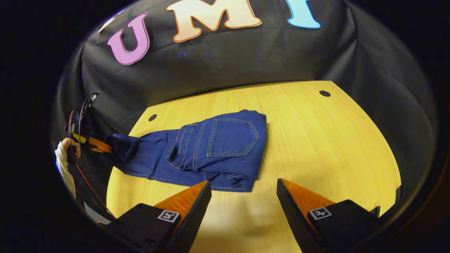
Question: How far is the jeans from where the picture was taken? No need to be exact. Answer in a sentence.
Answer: The camera is 0.31 metres from the jeans.

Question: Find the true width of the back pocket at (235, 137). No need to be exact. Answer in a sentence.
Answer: I'd estimate 0.12 metres.

